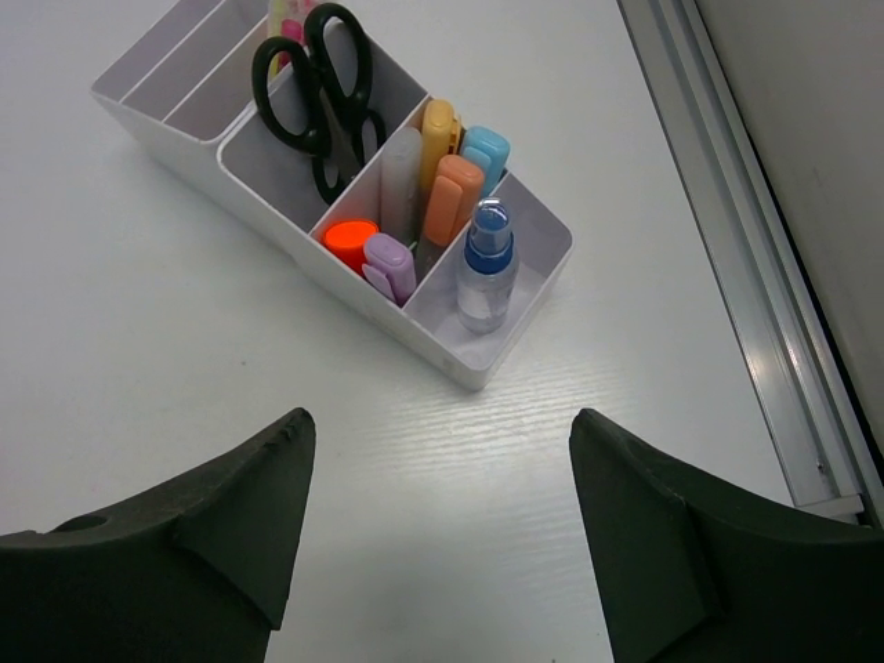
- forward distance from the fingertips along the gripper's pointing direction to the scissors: 0.173 m.
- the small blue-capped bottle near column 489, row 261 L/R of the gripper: Right.
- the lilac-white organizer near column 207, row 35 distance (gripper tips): 0.282 m.
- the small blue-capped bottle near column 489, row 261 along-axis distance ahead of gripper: 0.106 m.
